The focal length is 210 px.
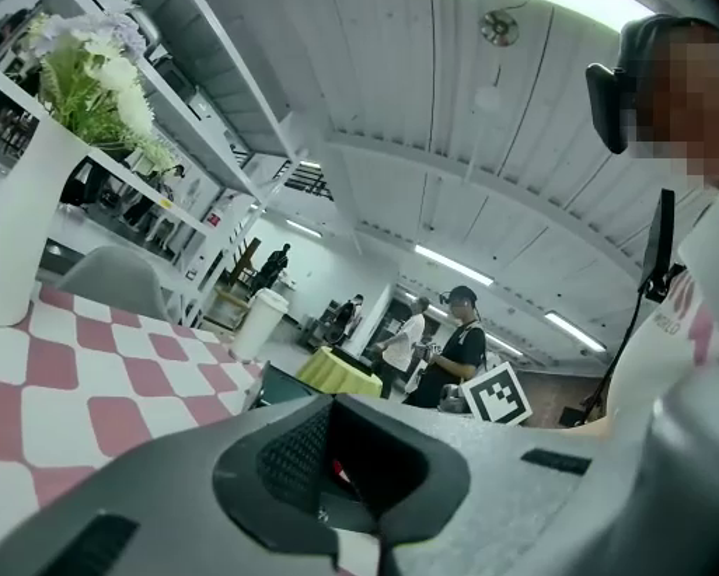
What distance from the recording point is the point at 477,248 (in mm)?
3046

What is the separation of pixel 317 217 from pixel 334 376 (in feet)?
14.149

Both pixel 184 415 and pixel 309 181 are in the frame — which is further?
pixel 309 181

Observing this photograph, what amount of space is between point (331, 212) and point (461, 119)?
3.498 meters

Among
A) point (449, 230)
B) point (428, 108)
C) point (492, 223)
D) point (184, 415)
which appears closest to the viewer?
point (184, 415)

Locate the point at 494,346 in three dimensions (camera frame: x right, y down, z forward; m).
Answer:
(3.553, 1.512, 5.080)

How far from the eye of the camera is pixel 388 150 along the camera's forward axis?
6.790ft

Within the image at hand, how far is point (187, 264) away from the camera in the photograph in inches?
54.60

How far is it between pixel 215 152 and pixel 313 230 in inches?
169.23

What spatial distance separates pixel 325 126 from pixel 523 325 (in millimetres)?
5331

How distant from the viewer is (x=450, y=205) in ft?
8.422

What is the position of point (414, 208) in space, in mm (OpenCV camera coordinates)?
(826, -1180, 3033)

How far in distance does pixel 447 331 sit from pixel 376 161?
452.8 centimetres

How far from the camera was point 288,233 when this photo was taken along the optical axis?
533.8 cm

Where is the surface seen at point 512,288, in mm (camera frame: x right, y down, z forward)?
(2665, -6, 3352)

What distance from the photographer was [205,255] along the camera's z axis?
52.22 inches

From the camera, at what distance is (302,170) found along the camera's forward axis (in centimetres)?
503.8

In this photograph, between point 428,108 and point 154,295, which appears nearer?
point 154,295

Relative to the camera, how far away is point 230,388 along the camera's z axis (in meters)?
0.336

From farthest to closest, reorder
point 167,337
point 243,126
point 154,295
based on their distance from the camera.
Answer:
point 243,126, point 154,295, point 167,337

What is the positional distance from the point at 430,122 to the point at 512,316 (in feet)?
13.703

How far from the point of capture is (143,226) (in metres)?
2.769

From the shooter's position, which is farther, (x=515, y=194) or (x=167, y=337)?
(x=515, y=194)
